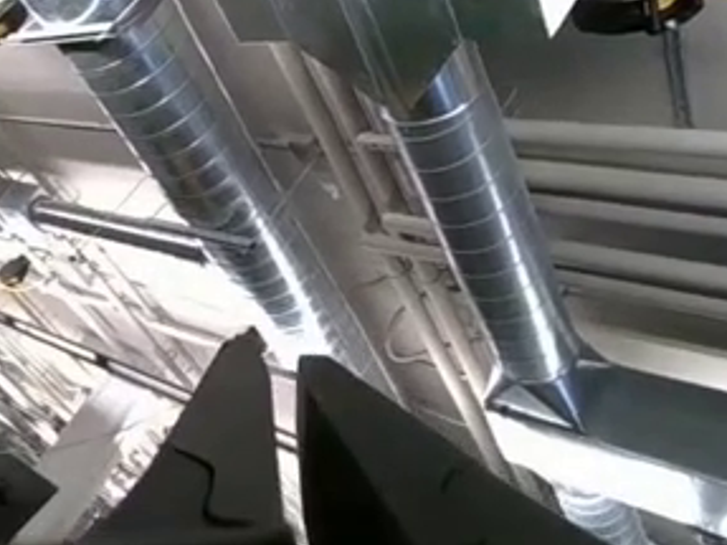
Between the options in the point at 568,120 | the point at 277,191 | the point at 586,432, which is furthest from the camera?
the point at 277,191

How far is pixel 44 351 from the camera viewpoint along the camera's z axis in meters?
5.67

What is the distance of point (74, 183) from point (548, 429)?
3.09 metres

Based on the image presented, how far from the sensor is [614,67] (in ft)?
8.23

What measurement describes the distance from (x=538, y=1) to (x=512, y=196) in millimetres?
867

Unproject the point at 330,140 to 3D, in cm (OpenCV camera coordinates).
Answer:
(-14.6, -52.5, 331.0)

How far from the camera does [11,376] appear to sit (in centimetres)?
550.8

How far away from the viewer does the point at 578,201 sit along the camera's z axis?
2879mm

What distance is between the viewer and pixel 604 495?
3394mm

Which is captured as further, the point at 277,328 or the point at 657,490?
the point at 277,328

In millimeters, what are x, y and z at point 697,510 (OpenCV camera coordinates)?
(1109, 809, 3065)

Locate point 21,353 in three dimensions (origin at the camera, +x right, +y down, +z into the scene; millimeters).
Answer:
(-2449, 585, 5589)

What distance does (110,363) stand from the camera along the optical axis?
224.33 inches

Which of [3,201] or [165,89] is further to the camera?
[3,201]

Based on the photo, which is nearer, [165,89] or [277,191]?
[165,89]

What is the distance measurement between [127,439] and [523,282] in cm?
336.7

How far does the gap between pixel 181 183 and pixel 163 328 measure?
1.99 m

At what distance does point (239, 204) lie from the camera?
3.61m

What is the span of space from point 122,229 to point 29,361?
1.82 m

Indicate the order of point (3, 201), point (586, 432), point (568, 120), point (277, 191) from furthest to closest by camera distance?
1. point (3, 201)
2. point (277, 191)
3. point (586, 432)
4. point (568, 120)

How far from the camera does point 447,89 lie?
2.20 meters

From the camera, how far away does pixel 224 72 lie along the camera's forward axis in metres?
3.40

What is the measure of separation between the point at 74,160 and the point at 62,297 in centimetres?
131.7
